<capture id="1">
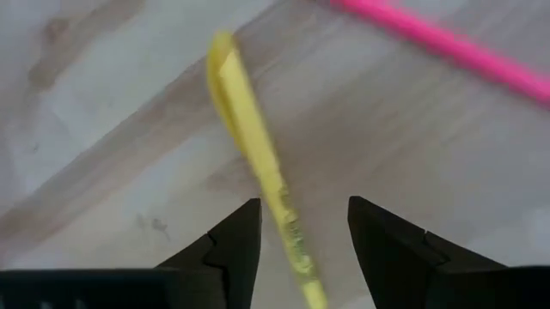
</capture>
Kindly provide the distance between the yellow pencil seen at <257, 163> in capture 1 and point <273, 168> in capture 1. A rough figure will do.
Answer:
8 mm.
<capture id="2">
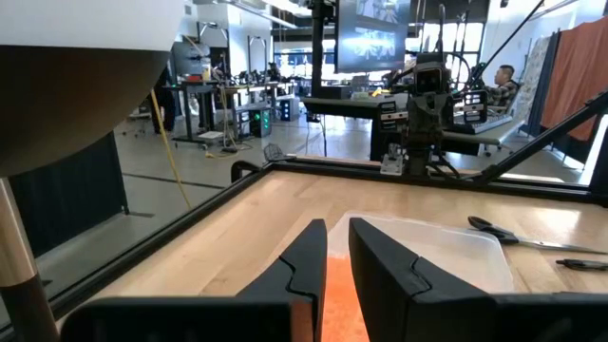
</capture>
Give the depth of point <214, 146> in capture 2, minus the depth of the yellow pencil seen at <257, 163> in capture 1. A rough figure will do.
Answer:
4311 mm.
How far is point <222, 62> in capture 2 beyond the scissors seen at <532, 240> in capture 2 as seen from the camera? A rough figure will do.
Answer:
4132 mm.
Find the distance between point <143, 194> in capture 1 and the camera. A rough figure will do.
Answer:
136 mm.
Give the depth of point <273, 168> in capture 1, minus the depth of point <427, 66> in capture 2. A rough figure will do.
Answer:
-425 mm.
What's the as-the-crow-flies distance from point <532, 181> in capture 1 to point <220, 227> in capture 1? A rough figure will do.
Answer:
128 mm.
